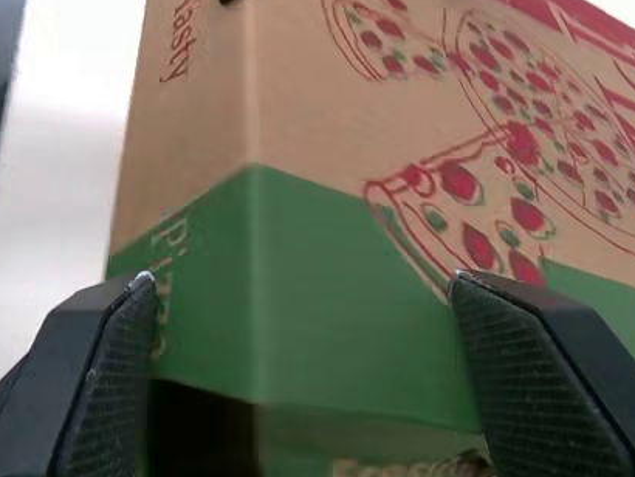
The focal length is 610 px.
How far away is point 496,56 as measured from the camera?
19.3 cm

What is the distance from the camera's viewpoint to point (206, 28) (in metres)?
0.146

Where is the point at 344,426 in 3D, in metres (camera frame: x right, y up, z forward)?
(0.004, -0.027, 0.087)

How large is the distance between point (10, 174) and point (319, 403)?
0.598 ft

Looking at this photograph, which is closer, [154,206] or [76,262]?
[154,206]

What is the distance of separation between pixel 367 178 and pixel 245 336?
48 mm

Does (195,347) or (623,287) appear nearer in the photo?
(195,347)

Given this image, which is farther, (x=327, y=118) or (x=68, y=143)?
(x=68, y=143)

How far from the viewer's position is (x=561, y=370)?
7.2 centimetres

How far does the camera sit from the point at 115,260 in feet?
0.418

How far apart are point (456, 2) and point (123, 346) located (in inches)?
6.58

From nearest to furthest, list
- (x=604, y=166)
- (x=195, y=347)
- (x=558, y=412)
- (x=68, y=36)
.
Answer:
1. (x=558, y=412)
2. (x=195, y=347)
3. (x=604, y=166)
4. (x=68, y=36)

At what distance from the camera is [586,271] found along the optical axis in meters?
0.148

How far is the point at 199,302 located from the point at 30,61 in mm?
212

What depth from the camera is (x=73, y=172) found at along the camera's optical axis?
22.3 cm

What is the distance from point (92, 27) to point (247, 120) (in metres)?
0.207

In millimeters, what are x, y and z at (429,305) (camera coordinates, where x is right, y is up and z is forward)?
(19, -12, 108)

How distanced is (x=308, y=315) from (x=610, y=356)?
1.60 inches

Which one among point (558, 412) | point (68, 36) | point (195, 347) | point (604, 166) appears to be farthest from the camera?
point (68, 36)

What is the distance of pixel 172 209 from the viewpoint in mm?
118

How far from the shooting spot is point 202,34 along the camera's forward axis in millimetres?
146

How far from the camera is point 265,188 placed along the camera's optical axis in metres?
0.104

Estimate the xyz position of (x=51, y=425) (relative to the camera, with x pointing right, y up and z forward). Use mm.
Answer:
(-27, -19, 59)
